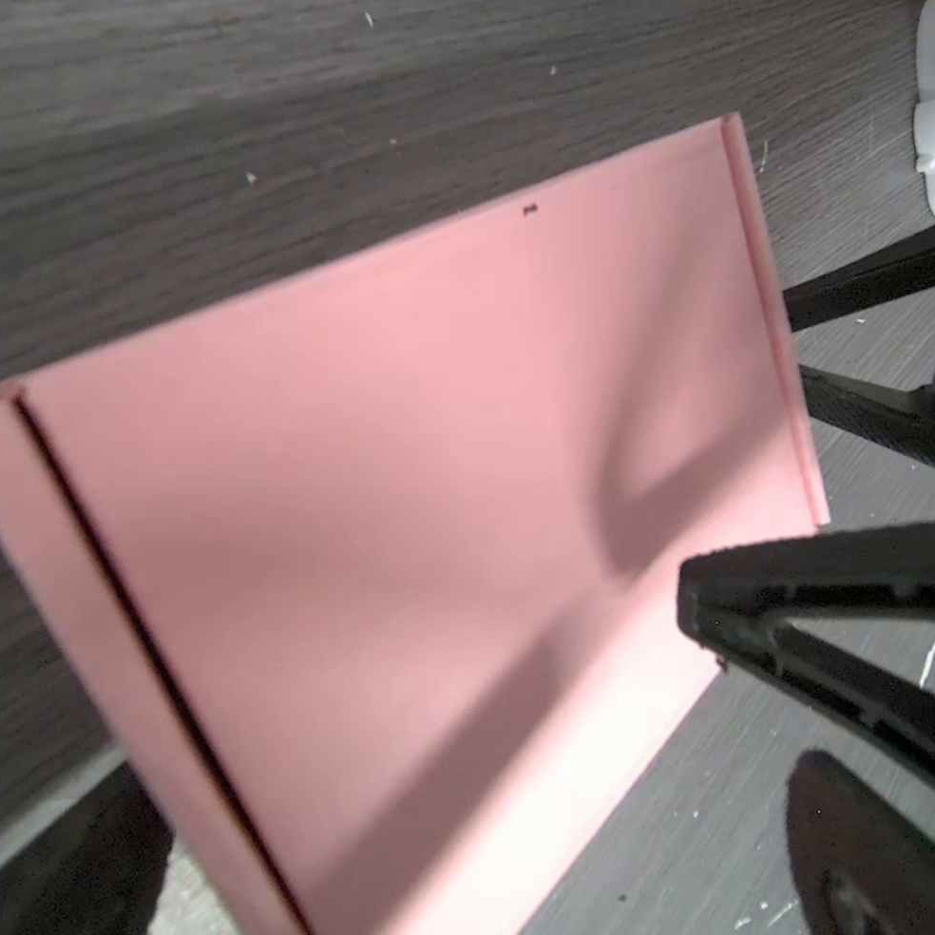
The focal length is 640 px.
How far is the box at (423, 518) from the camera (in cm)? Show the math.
True size ≈ 10.3 cm
Edge pixels: (331, 263), (556, 883)
Apparent size = √((556 − 331)² + (883 − 263)²) = 660 px
Distance from the camera = focal length × true size ÷ apparent size = 640 × 10.3 ÷ 660 = 10.0 cm
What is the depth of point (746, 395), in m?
0.143
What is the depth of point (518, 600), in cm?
10.3
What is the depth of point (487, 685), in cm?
10.0
